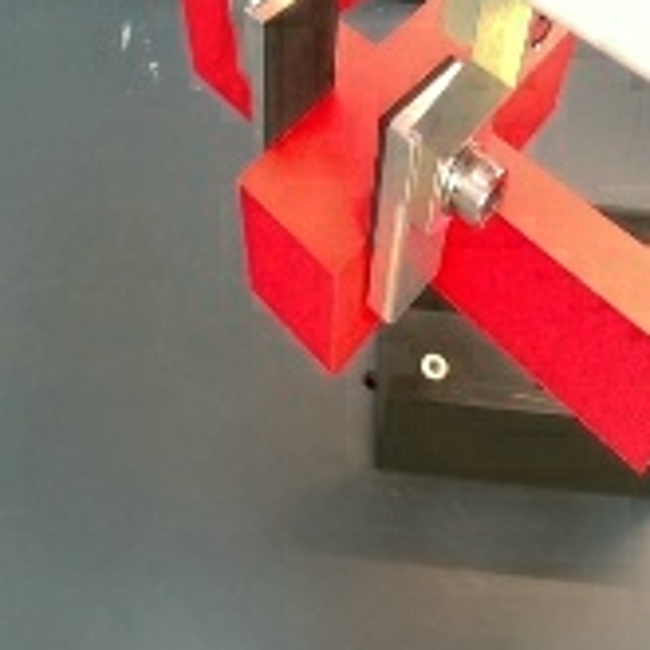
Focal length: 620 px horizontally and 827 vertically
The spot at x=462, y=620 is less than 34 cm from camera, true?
Yes.
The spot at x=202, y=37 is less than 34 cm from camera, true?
Yes.
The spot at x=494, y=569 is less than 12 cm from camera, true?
No.
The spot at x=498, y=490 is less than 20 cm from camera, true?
No.
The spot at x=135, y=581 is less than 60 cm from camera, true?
Yes.
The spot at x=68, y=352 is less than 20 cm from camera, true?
No.
